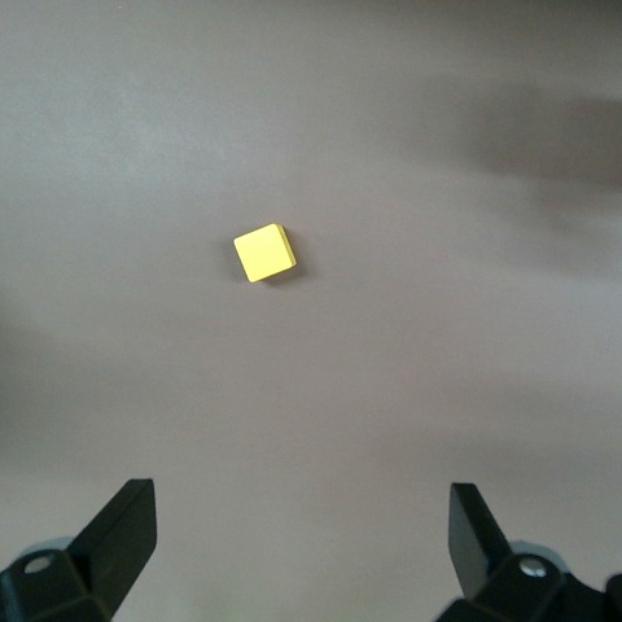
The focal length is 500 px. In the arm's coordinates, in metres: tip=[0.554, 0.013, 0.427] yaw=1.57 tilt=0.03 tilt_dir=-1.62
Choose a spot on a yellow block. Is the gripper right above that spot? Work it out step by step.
Yellow block: pixel (264, 252)
Spot straight below the gripper: (337, 322)
Error right in the picture ≈ -0.073 m
Error up in the picture ≈ 0.082 m
Picture right, in the arm's axes = (cos(yaw), sin(yaw)) = (cos(1.57), sin(1.57)) = (0.001, 1.000)
Picture up, in the arm's axes = (-sin(yaw), cos(yaw)) = (-1.000, 0.001)
Move = error right × picture right + error up × picture up = -0.073 × (0.001, 1.000) + 0.082 × (-1.000, 0.001) = (-0.082, -0.073) m
New position = tip + move = (0.554, 0.013) + (-0.082, -0.073) = (0.472, -0.060) m
Distance to move = √((-0.082)² + (-0.073)²) = 0.110 m
Lined up (within 0.02 m)? 0.110 ≥ 0.02, so no
